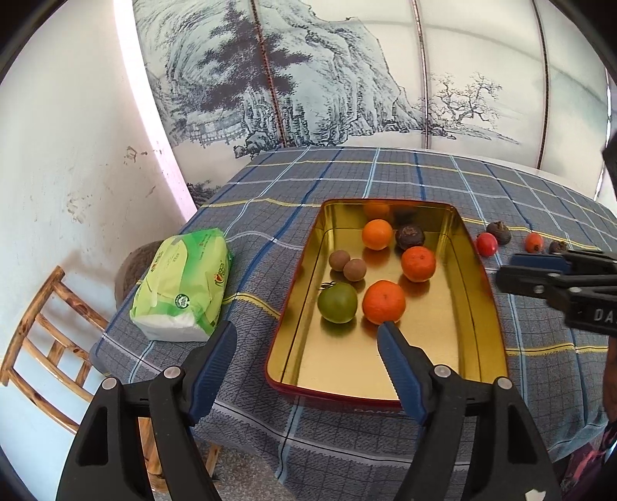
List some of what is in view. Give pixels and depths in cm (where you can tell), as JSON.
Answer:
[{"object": "wooden chair", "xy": [56, 352]}, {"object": "plaid cloth", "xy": [424, 180], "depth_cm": 41.6}, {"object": "folding screen", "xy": [347, 77], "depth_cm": 56.6}, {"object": "tissue pack", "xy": [181, 285], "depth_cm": 21.8}]

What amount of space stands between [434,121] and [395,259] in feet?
2.140

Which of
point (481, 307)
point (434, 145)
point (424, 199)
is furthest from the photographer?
point (434, 145)

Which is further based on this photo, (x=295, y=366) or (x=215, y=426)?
(x=295, y=366)

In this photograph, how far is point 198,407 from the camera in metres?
0.061

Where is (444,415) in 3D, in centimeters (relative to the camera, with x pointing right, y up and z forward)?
(4.0, -4.5, 5.0)

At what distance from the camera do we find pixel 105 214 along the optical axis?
628 mm

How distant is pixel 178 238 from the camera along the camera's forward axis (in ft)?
0.878

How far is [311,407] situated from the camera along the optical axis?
0.542 feet

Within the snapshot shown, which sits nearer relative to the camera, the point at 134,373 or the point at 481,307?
the point at 481,307

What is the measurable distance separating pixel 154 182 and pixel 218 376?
106.1cm

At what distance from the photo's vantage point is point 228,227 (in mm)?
388

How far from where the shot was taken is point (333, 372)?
18.8 centimetres

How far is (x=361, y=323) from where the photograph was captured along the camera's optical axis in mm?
219

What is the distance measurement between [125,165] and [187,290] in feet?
2.804

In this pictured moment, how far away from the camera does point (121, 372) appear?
0.200 m

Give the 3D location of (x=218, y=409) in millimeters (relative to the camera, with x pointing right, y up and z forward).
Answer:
(-68, -113, 147)

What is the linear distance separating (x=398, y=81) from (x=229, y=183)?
23.81 inches
